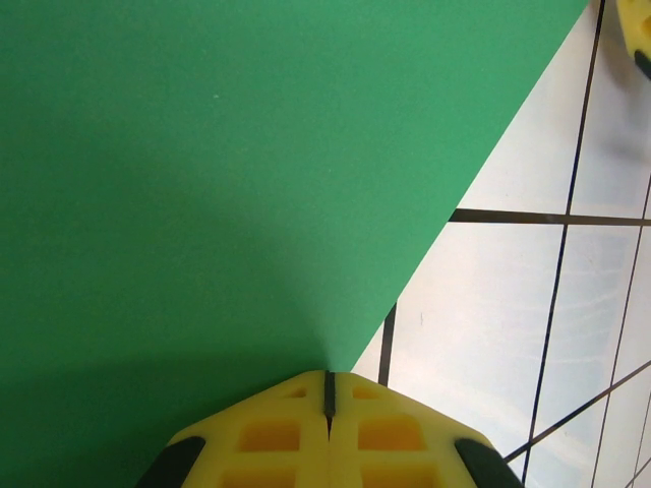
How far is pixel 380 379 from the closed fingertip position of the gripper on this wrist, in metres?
0.02

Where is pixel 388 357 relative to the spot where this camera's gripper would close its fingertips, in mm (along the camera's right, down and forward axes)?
(16, -4, 15)

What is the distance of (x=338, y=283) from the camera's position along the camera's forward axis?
0.09 metres

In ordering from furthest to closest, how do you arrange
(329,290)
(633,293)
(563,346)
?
(633,293) > (563,346) > (329,290)

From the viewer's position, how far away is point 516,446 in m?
0.17

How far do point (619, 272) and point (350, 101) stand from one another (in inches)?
8.04

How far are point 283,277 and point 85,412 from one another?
0.134 feet

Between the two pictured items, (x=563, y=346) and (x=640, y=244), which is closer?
(x=563, y=346)

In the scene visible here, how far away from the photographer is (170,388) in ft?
0.24

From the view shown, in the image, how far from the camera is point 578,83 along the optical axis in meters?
0.15

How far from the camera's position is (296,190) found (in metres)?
0.08

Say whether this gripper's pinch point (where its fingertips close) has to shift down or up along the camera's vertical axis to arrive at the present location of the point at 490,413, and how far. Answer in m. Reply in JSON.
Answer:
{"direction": "down", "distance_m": 0.028}

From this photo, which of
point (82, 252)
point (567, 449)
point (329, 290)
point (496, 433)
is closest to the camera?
point (82, 252)

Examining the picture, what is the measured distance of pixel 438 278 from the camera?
116 millimetres

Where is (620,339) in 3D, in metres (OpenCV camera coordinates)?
(0.175, 0.054, 0.234)

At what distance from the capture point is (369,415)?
7.1 cm

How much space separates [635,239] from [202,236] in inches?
9.60

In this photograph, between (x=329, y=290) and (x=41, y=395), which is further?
(x=329, y=290)

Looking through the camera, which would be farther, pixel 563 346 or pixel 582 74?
pixel 563 346

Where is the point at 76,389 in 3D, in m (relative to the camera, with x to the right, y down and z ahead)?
(-0.039, 0.023, 0.063)

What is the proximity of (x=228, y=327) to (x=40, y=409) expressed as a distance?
0.03 m

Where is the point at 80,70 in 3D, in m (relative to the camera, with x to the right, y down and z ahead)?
(-0.034, -0.025, 0.056)

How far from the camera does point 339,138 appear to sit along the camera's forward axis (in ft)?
0.28

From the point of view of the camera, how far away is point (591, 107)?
159 millimetres

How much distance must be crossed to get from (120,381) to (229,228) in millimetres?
32

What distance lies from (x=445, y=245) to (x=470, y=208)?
15 millimetres

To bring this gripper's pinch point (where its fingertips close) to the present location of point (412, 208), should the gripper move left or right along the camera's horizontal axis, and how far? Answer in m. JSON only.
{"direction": "right", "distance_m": 0.022}
